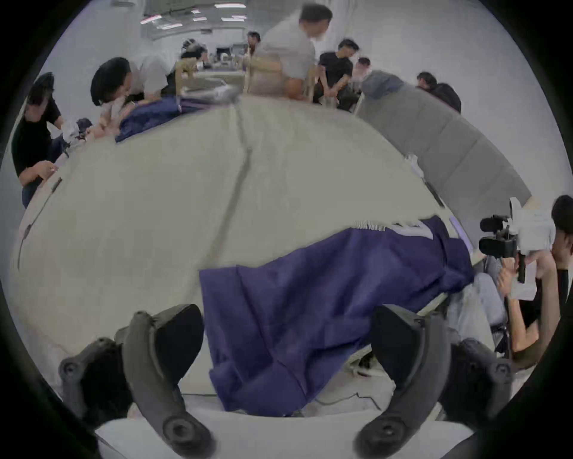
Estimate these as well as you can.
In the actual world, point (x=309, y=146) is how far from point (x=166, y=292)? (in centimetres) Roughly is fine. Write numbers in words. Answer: forty-nine centimetres
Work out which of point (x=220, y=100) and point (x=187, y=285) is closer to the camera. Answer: point (x=187, y=285)
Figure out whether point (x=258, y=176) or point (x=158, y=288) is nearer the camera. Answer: point (x=158, y=288)
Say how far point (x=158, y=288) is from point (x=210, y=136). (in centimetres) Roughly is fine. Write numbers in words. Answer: forty centimetres
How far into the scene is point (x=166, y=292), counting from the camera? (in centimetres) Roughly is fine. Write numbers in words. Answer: seventeen centimetres
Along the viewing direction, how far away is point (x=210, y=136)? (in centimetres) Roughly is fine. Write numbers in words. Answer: thirty-nine centimetres
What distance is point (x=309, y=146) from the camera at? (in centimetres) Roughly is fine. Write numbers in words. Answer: forty-six centimetres
